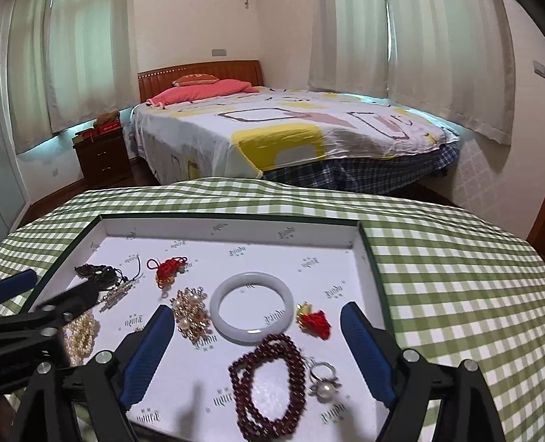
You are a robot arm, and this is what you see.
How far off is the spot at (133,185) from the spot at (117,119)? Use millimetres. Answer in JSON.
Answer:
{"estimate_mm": 614}
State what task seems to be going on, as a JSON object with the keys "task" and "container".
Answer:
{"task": "picking or sorting small jewelry-like items", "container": "white tray with a dark rim"}
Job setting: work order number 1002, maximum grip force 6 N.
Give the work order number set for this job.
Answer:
Work order 1002
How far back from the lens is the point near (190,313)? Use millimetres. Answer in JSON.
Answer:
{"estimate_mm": 176}
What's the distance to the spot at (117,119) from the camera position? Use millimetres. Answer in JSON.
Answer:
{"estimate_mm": 1566}
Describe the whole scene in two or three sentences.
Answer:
A white tray with a dark rim sits on a green and white checkered cloth, holding a pale ring, a dark red beaded loop, small red ornaments and scattered tiny beads. Black gripper fingers reach in from the left and right edges. Behind the table is a bedroom with a patterned bed, a wooden nightstand and light curtains.
